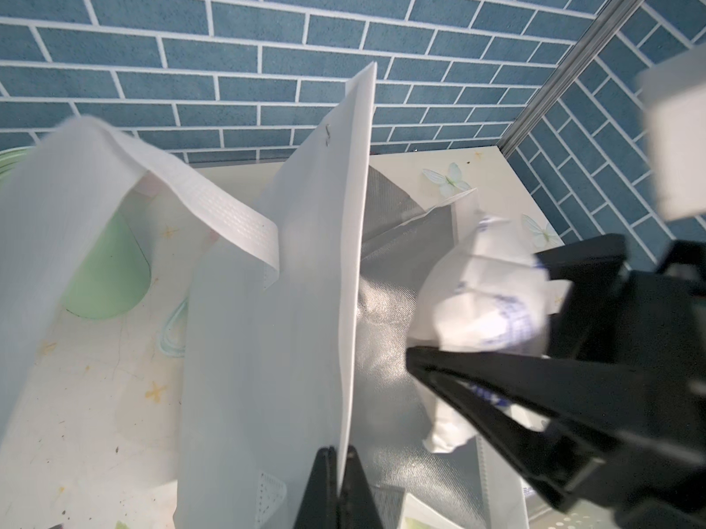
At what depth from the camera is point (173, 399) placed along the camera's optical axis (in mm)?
341

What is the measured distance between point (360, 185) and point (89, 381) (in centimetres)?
42.0

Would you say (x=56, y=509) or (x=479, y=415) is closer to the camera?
(x=479, y=415)

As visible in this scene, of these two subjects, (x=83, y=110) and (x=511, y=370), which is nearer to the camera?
(x=511, y=370)

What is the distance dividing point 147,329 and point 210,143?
303 millimetres

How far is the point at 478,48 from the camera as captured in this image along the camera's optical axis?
22.59 inches

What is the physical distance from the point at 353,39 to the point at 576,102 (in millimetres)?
533

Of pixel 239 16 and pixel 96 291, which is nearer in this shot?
pixel 96 291

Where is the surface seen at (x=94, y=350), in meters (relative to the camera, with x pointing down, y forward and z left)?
(0.098, 0.340, 0.318)

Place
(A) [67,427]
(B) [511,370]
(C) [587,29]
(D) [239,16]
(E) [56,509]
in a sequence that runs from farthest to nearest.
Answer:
1. (C) [587,29]
2. (D) [239,16]
3. (A) [67,427]
4. (E) [56,509]
5. (B) [511,370]

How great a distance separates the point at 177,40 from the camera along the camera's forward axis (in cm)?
37.4

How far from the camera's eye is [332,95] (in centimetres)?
52.9

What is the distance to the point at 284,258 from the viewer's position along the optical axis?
131mm

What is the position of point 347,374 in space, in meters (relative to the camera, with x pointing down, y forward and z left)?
(0.030, 0.084, 0.002)

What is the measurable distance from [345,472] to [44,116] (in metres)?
0.55

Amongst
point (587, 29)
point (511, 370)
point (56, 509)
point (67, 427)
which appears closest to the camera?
point (511, 370)

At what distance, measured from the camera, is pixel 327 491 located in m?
0.07

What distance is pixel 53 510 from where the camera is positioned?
10.45 inches

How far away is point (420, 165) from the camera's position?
27.04 inches

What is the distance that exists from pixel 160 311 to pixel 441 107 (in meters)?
0.64

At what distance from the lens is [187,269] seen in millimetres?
421

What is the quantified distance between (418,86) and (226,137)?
0.37m

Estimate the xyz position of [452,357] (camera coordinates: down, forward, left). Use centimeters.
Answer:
(3.6, 12.0, -4.0)
